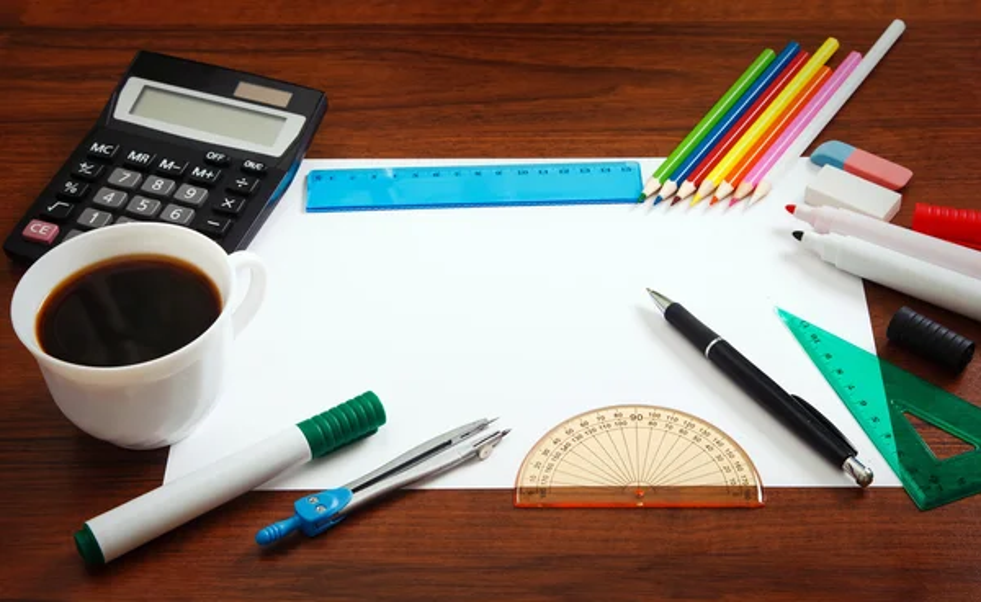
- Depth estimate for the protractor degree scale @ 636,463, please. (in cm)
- 75.8 cm
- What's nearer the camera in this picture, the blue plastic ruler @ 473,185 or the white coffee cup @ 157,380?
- the white coffee cup
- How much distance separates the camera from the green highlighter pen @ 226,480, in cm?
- 73.6 cm
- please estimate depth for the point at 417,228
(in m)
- 0.876 m
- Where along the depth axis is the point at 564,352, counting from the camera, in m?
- 0.809 m
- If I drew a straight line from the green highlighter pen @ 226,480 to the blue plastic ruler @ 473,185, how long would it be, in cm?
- 22.8 cm
